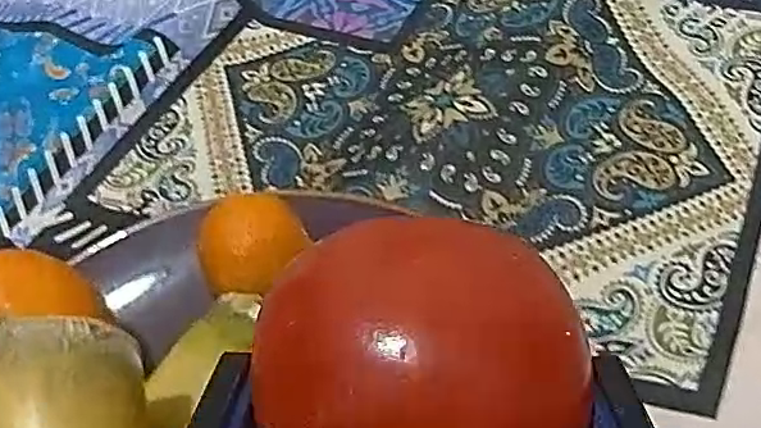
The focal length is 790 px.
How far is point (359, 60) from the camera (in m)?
0.328
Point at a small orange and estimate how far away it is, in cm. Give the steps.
Location: (247, 235)
Endpoints: (206, 281), (286, 201)
Span in the image = √((286 − 206)² + (281 − 201)²) = 113 px
Physical span ≈ 3.1 cm
Depth = focal length × physical span / span in the image = 790 × 3.1 / 113 = 21.7 cm
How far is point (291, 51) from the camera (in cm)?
33.8
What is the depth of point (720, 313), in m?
0.213
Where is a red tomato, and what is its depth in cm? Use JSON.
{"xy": [419, 356], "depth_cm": 9.6}
